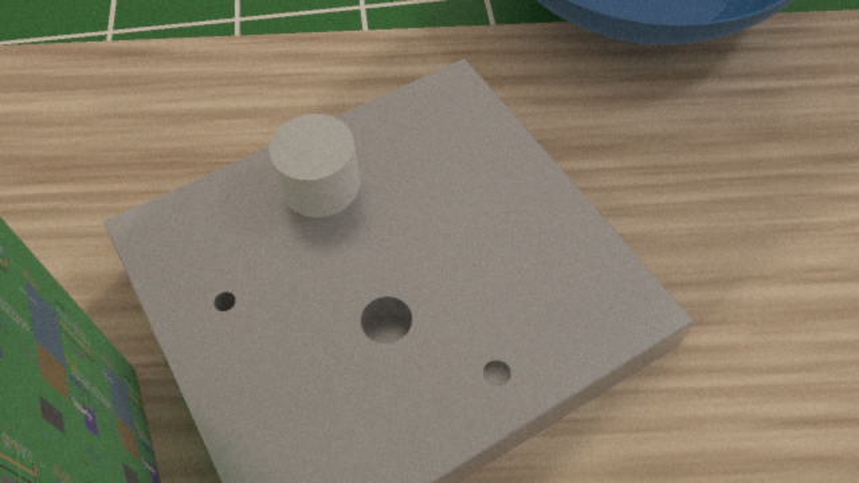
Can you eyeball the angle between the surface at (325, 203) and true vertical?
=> 0°
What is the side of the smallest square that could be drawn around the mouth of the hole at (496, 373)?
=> 9 mm
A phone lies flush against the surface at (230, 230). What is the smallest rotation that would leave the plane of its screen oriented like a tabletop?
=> 0°
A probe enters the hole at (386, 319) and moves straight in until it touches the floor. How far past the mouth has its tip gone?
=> 13 mm
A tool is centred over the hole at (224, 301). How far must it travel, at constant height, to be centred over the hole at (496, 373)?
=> 93 mm
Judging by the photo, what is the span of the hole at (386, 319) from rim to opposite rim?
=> 17 mm
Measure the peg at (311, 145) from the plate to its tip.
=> 22 mm
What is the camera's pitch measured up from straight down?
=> 32°
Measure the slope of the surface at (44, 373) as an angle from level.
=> 90°
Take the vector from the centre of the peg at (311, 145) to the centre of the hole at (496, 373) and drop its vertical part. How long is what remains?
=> 96 mm
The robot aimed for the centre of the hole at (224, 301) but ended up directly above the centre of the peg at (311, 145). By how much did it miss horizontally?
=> 56 mm
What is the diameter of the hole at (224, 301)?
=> 7 mm
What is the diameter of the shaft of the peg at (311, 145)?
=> 29 mm
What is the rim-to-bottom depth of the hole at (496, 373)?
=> 5 mm
